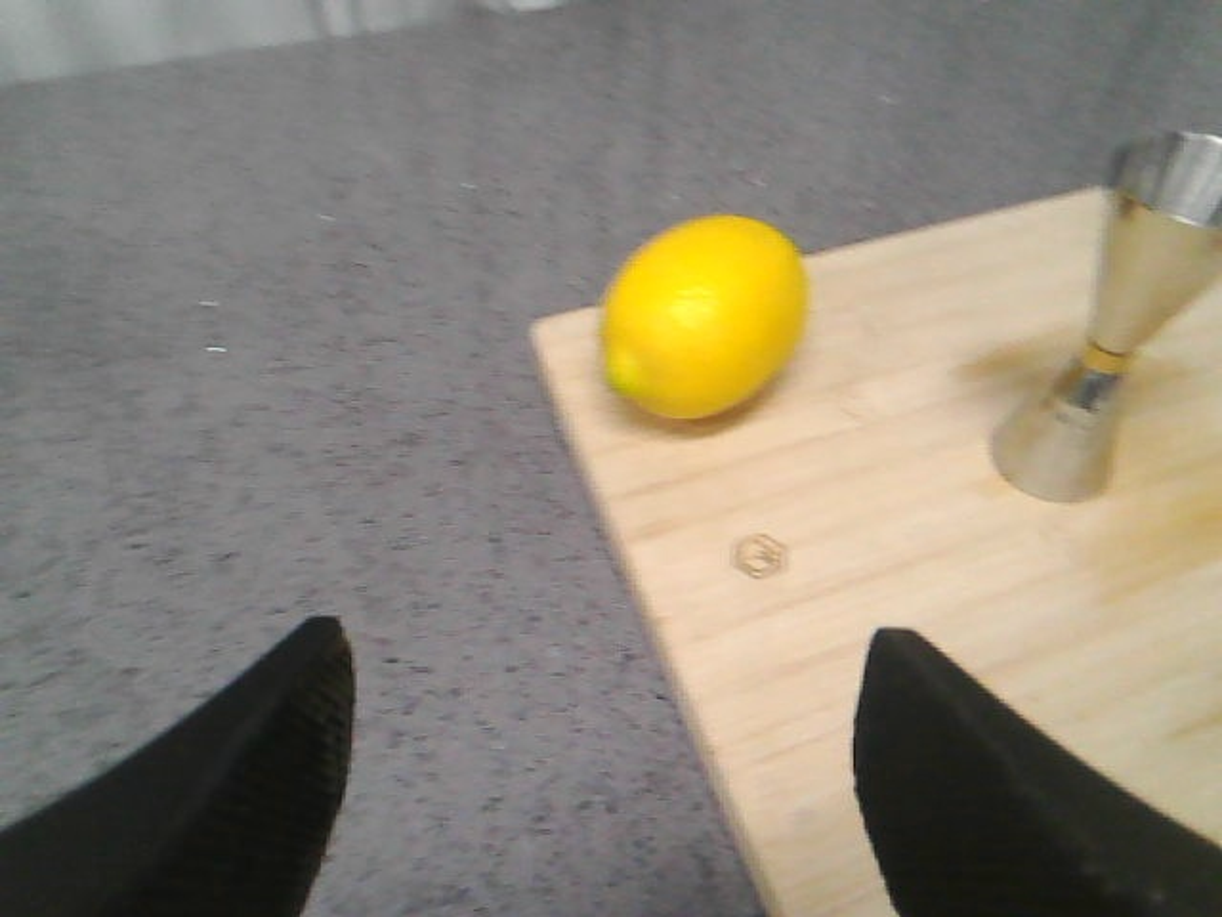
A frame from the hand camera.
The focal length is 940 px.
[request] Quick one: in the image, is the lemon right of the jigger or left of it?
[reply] left
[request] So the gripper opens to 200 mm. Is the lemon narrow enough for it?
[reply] yes
